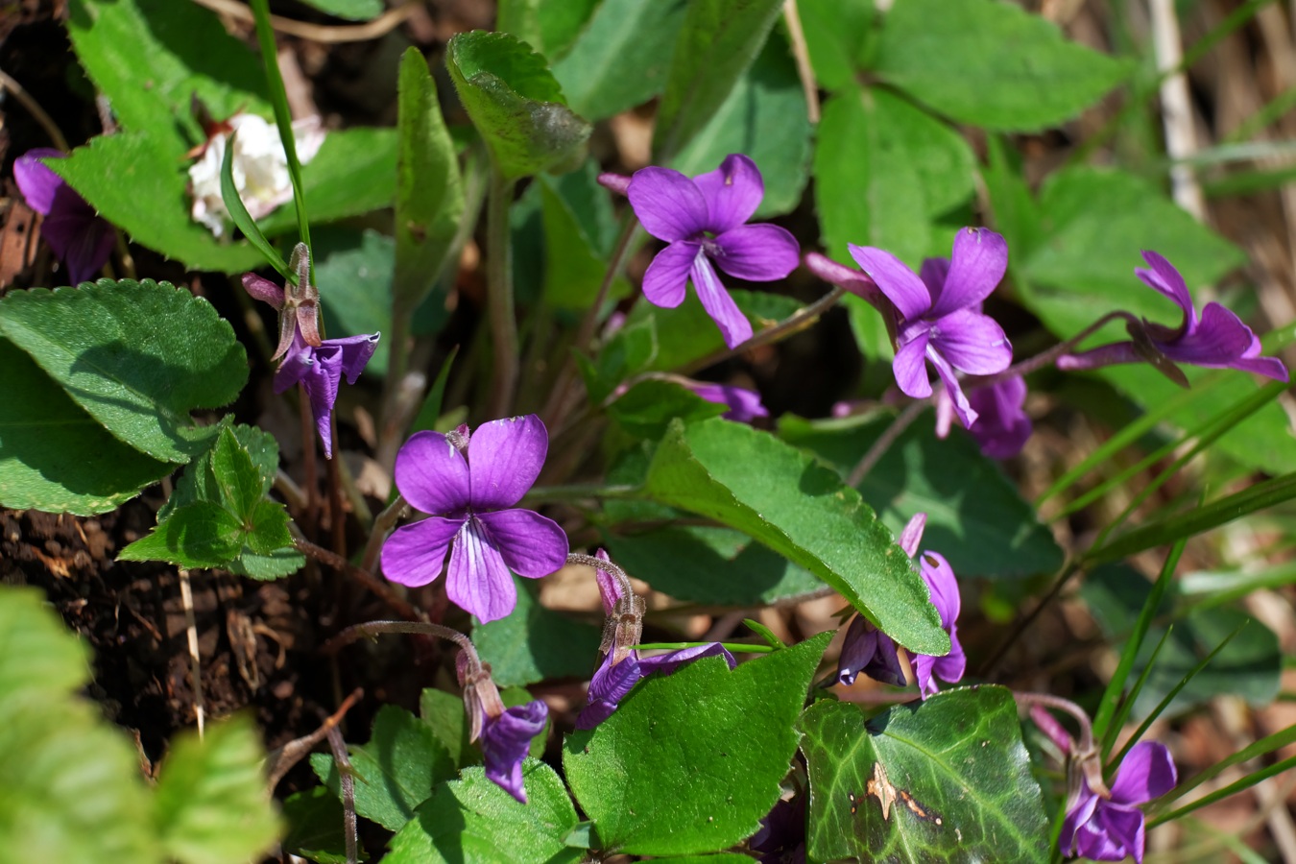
**Need to know how long the white flower at (251, 167) is before moving on. Report lengths in metres. Answer in JSON.**
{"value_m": 0.020}

**Check whether the width of the purple violet flower at (476, 514) is under 0.03 m. Answer in JSON.**
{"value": true}

**What is the depth value of the white flower at (251, 167) (metres)? Answer in JSON.**
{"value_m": 0.196}

